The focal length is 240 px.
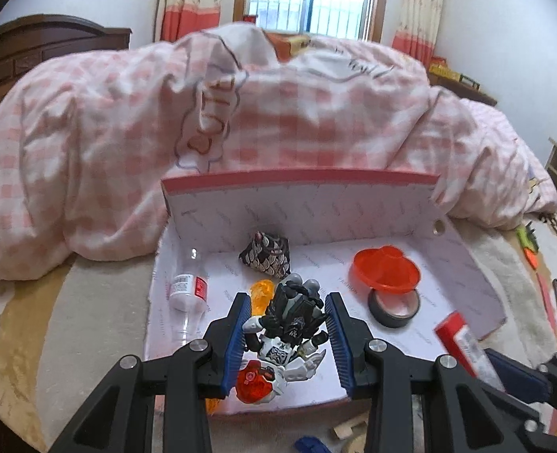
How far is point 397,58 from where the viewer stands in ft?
1.474

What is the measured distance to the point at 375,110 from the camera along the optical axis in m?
0.222

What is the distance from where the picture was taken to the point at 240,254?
0.750ft

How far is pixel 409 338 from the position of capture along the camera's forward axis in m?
0.173

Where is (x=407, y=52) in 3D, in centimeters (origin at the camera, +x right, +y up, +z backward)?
(139.3, 195.4, -189.4)

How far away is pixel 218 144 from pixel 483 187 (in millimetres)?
342

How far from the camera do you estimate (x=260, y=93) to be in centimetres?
20.3

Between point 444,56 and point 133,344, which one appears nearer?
point 133,344

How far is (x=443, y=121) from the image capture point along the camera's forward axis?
0.227 m

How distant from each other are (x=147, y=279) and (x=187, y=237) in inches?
2.33

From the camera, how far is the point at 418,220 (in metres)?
0.257

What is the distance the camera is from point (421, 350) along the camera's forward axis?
16.4 centimetres

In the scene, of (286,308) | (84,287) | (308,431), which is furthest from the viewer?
(84,287)

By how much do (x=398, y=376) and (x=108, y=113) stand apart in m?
0.270

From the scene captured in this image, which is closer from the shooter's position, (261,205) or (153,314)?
(153,314)

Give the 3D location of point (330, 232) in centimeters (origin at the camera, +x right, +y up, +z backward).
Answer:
(5.4, -0.6, -25.0)

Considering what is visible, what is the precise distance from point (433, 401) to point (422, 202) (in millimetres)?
232

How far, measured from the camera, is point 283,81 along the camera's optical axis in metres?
0.202

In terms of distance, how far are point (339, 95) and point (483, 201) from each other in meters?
0.247

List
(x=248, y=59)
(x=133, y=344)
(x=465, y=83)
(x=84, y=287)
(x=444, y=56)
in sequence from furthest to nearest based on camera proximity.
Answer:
(x=444, y=56) → (x=465, y=83) → (x=248, y=59) → (x=84, y=287) → (x=133, y=344)

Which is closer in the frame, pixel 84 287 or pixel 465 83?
pixel 84 287

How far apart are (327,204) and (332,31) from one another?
9.671ft

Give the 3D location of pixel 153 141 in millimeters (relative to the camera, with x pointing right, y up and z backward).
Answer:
(-120, 83, -202)
